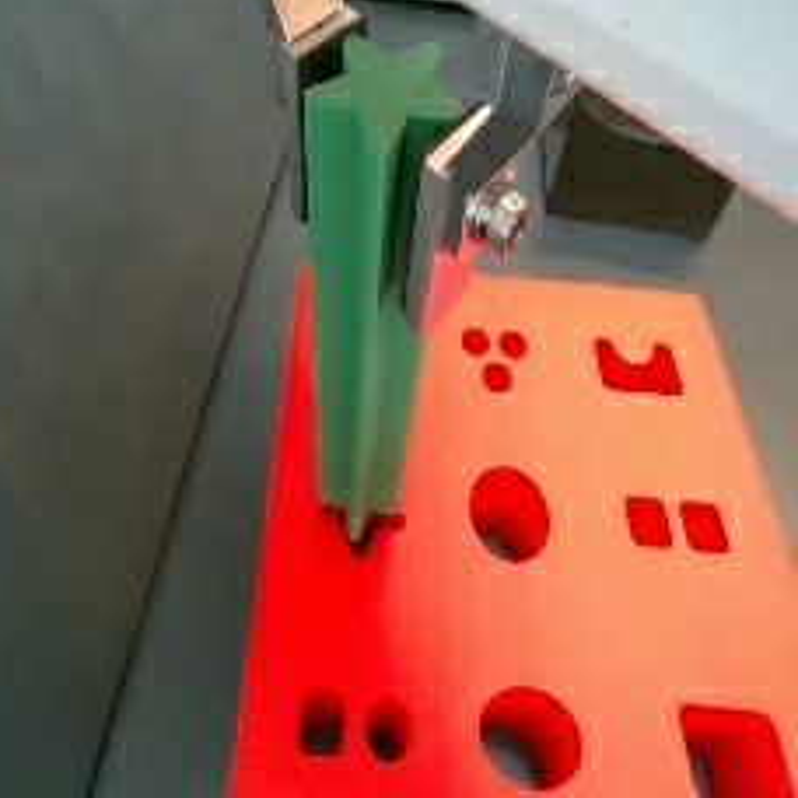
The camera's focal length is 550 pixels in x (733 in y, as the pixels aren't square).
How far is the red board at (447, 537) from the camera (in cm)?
24.2
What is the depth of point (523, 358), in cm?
28.6
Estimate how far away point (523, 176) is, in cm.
43.6
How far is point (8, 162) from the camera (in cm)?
26.4
